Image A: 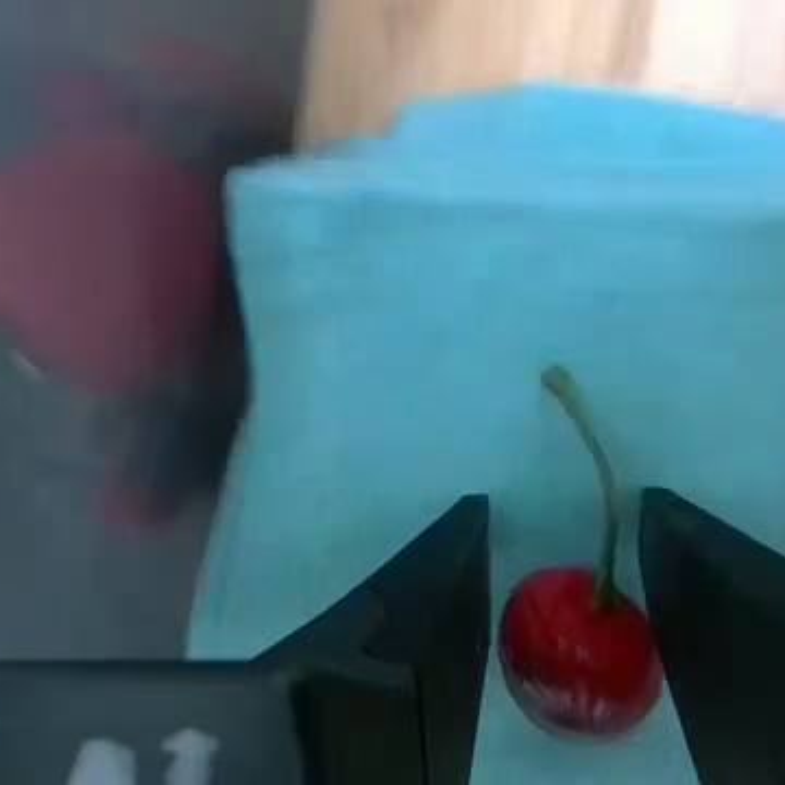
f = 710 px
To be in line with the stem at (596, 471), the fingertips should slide 4 mm right.
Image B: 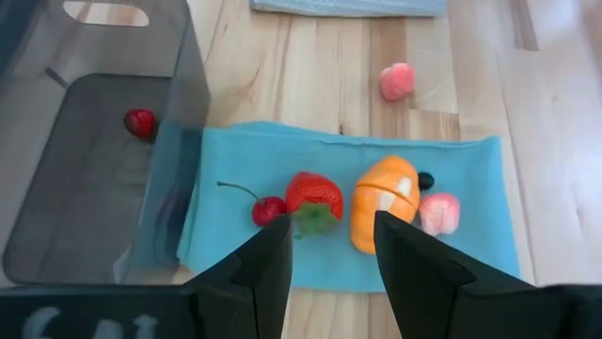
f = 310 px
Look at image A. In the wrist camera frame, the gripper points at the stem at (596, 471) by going up.
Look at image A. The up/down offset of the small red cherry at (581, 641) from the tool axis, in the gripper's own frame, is 9 mm down.
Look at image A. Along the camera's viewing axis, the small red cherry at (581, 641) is 96 mm out.
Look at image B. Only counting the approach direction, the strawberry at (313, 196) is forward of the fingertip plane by 79 mm.
